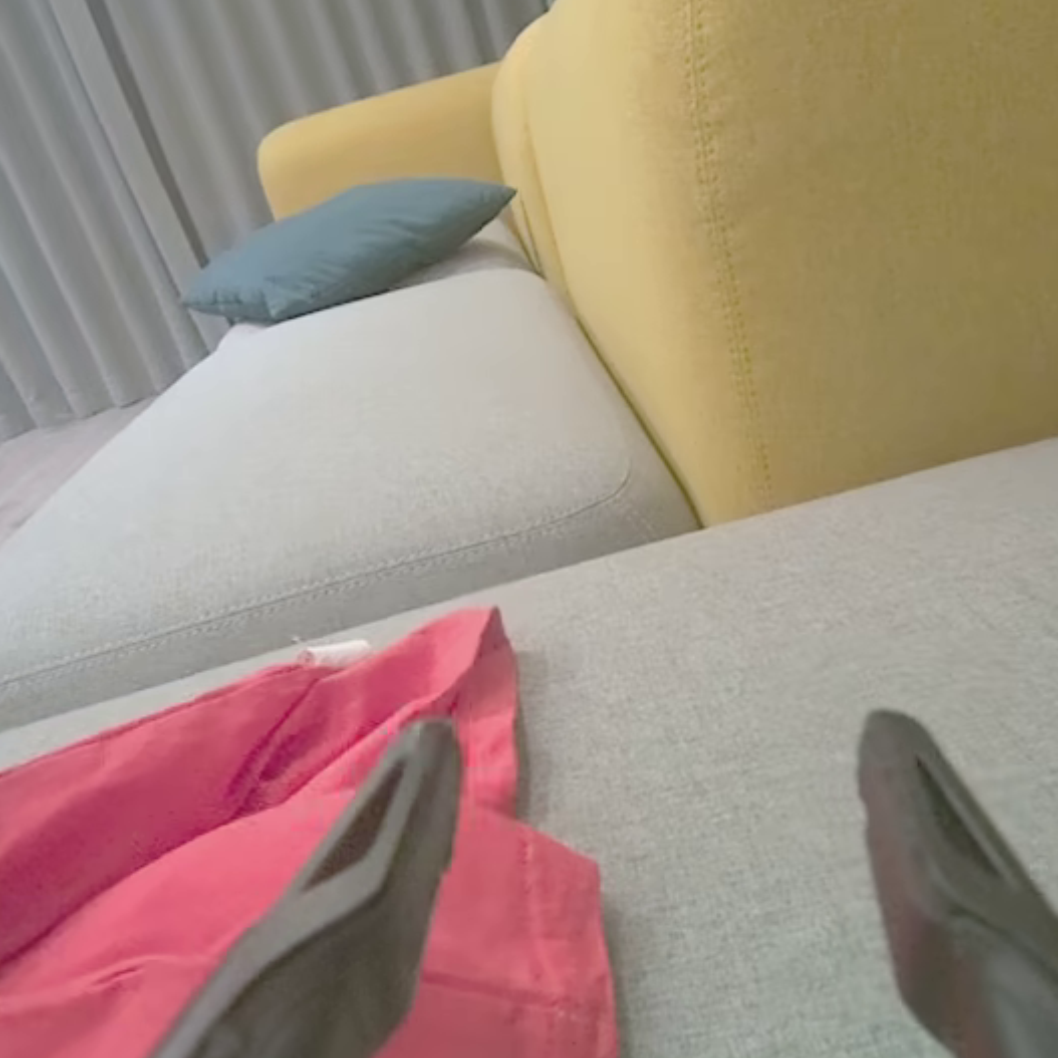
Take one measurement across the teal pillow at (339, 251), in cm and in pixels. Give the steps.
Physical size ≈ 54.9 cm
Endpoints: (201, 312), (493, 184)
Size in pixels = √((493 − 201)² + (312 − 184)²) = 319 px
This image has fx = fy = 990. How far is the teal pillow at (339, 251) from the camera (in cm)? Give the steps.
Depth = focal length × physical size / size in pixels = 990 × 54.9 / 319 = 170.4 cm
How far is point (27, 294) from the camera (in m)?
3.301
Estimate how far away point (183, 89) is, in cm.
314.0
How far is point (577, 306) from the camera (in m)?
1.214
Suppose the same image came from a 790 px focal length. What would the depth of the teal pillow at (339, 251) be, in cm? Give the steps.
Depth = focal length × physical size / size in pixels = 790 × 54.9 / 319 = 136.0 cm
